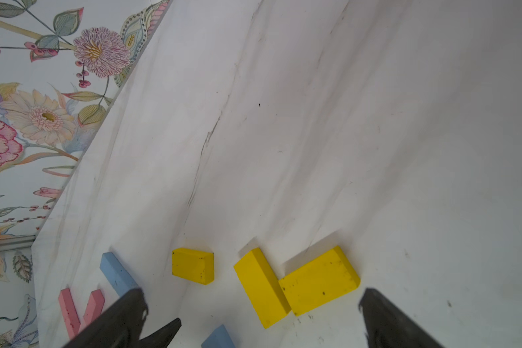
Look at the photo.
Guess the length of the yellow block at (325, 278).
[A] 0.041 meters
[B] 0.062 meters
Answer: B
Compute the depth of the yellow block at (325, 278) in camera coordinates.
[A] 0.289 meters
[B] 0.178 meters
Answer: B
